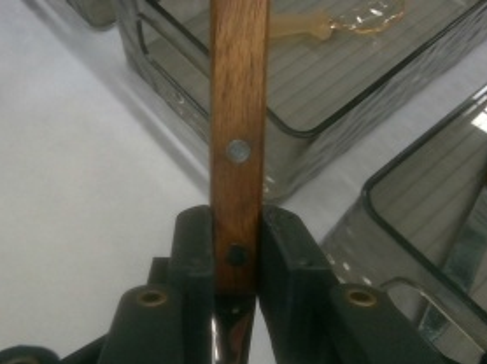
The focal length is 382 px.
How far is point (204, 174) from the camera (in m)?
0.232
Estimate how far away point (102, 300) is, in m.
0.204
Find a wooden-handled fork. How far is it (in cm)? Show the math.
Position in the image: (237, 105)
Endpoints: (212, 209), (260, 209)
Size in pixels = 260 - 212 = 48 px
Physical size ≈ 1.0 cm
Depth = focal length * physical size / size in pixels = 382 * 1.0 / 48 = 8.0 cm
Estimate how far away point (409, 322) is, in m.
0.061
